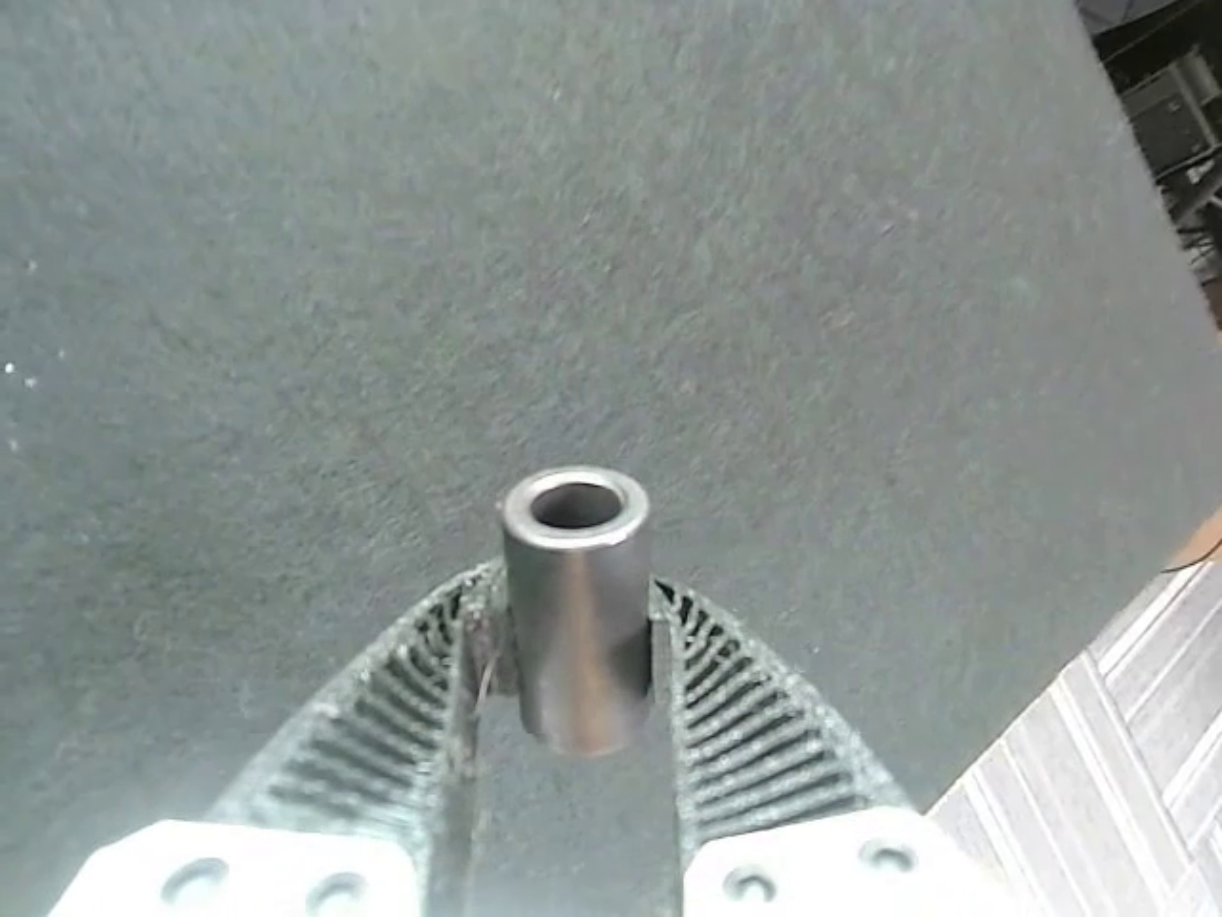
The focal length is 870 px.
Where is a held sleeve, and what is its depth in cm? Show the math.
Pixel: (575, 629)
Edge pixels: (511, 613), (648, 609)
Size in the image = √((648 - 511)² + (613 - 609)²) = 137 px
Real size ≈ 1.8 cm
Depth = focal length · real size / size in the image = 870 · 1.8 / 137 = 11.4 cm
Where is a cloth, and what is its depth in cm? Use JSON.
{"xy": [285, 232], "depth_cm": 19.2}
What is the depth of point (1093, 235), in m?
0.343
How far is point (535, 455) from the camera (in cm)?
21.1
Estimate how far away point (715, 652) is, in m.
0.108
